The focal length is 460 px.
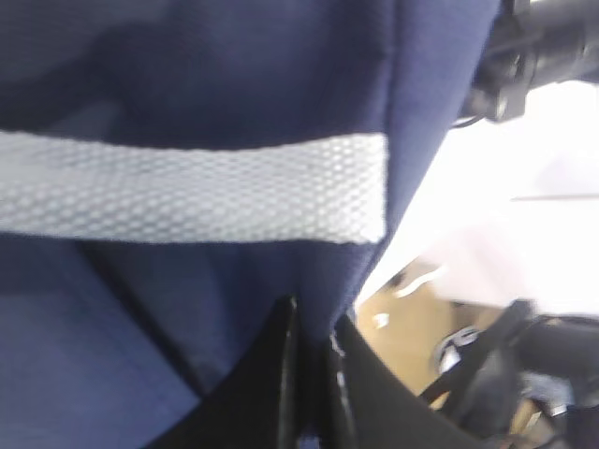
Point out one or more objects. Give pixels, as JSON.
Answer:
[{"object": "grey webbing handle", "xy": [188, 187]}]

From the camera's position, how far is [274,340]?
92mm

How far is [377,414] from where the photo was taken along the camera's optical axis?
0.068m

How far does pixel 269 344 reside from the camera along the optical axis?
0.298 ft

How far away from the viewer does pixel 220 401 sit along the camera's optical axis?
72 millimetres

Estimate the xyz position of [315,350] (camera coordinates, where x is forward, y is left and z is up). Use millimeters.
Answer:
(96, -3, -29)

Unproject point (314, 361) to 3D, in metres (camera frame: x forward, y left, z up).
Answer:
(0.097, -0.003, -0.032)

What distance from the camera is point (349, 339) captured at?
93mm

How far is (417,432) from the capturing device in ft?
0.208

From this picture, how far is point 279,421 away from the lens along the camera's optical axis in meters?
0.067

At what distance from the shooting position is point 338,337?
0.308ft
